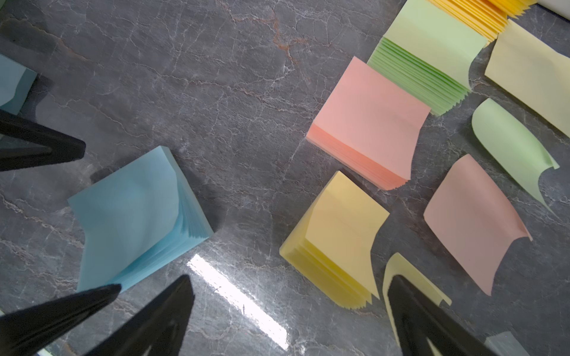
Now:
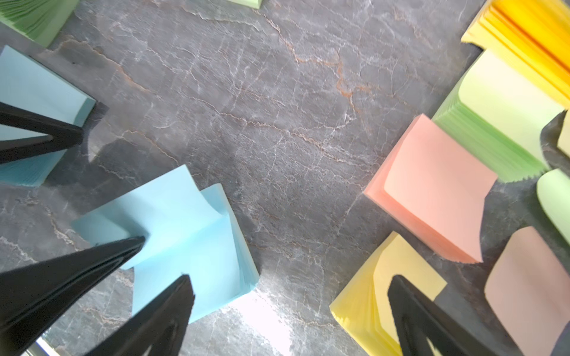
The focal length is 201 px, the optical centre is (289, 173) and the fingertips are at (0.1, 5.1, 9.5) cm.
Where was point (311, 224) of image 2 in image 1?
[257, 172]
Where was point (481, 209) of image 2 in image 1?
[415, 139]
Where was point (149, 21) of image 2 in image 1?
out of view
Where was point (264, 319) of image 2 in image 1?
[217, 267]
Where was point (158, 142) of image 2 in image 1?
[103, 108]
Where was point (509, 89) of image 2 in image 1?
[438, 28]
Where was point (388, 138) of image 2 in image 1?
[327, 85]
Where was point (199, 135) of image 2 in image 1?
[142, 98]
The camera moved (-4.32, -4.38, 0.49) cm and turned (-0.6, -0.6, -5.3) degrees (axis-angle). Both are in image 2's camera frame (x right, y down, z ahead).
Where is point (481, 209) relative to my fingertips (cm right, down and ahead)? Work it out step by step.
In image 1: (415, 139)
Lens distortion: small
Corrected for the turn = (415, 139) rotated by (0.6, 0.6, 5.3) degrees = (421, 149)
Shift in x = 421 - 481 = -60 px
Pixels from centre = 421 - 289 = 132 px
Depth = (focal length × move right - pixels from centre × move ahead) / shift = (201 × (-4.32) - 132 × 0.49) / (-60) = (-868.32 - 64.68) / (-60) = -933 / (-60) = 15.6 cm
Right of the camera = (x - centre x) × depth / focal length = (481 - 289) × 15.6 / 201 = 14.9 cm
Down from the camera = (y - centre y) × depth / focal length = (209 - 173) × 15.6 / 201 = 2.8 cm
Offset = (right, down, depth) - fingertips = (14.9, 2.8, 15.6) - (0.1, 5.1, 9.5) = (14.8, -2.3, 6.1) cm
If I closed now, would that point be between the fingertips? no
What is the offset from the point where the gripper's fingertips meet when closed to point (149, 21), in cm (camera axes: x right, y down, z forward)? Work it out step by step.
In image 1: out of view, so can't triangulate
Depth by eye ≈ 17.6 cm
Right of the camera ≈ -12.4 cm
Down from the camera ≈ -12.4 cm
Offset = (right, down, depth) - fingertips = (-12.4, -12.4, 17.6) - (0.1, 5.1, 9.5) = (-12.5, -17.5, 8.1) cm
If I closed now, would that point be between the fingertips? no
